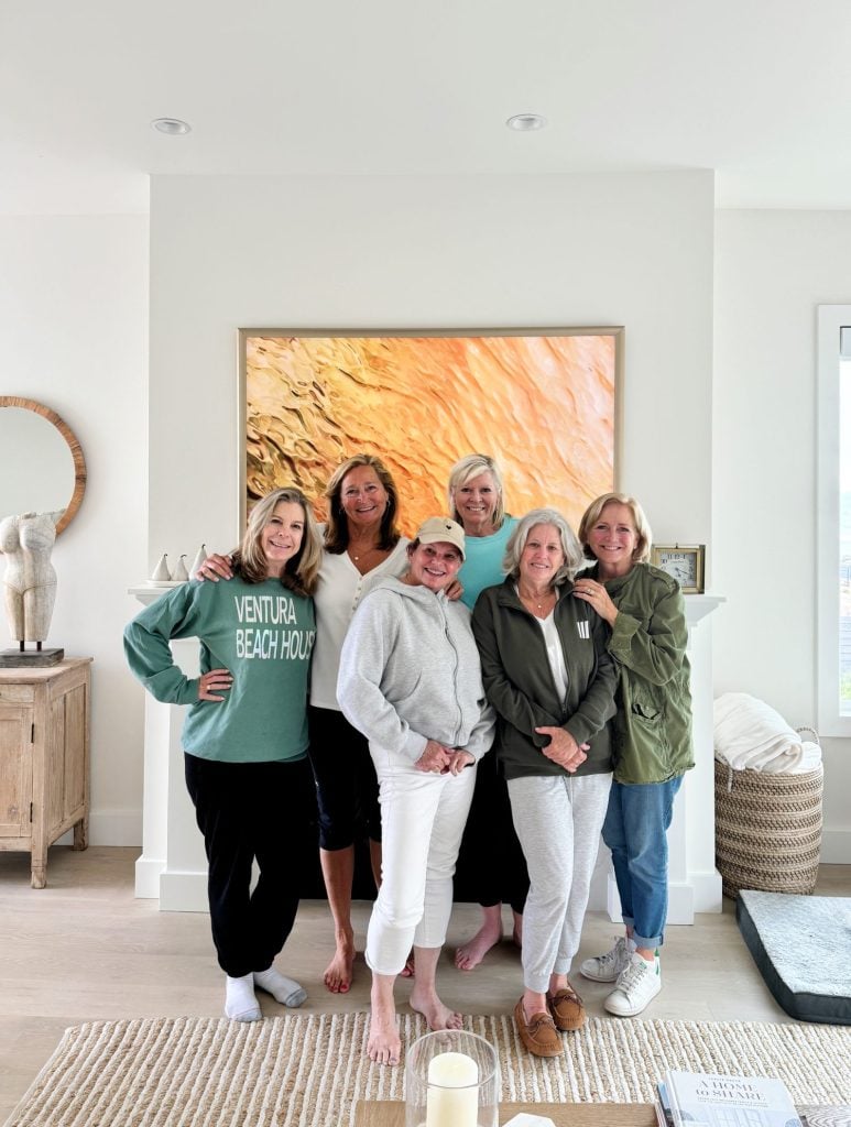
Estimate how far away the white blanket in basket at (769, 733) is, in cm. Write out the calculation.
Edge pixels: (713, 750), (821, 751)
Actual size: about 39.9 cm
Size in pixels = sqrt((821 - 713)^2 + (751 - 750)^2) = 108 px
Focal length: about 890 px
Distance = focal length * actual size / size in pixels = 890 * 39.9 / 108 = 328.8 cm
